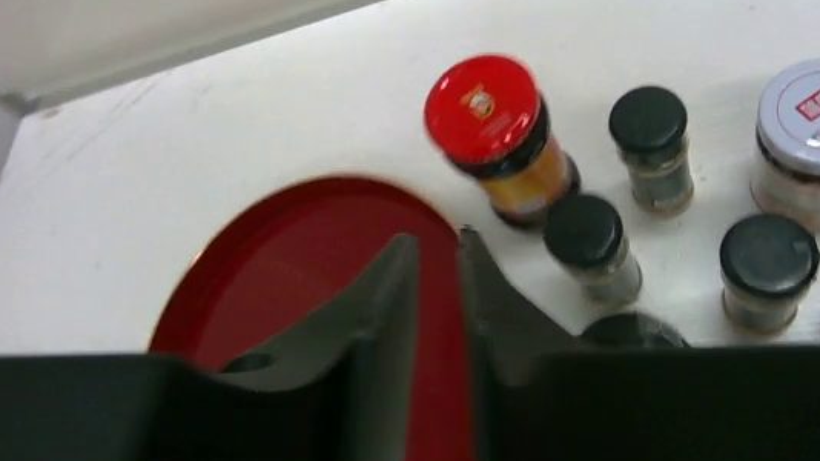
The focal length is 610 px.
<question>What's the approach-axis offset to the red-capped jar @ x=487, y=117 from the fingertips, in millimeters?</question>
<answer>Approximately 147 mm.</answer>
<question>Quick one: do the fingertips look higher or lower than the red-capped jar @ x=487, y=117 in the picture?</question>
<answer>Lower.</answer>
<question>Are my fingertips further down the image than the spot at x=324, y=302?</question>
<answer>No.</answer>
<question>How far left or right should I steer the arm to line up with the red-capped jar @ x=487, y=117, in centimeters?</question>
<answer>2 cm right.</answer>
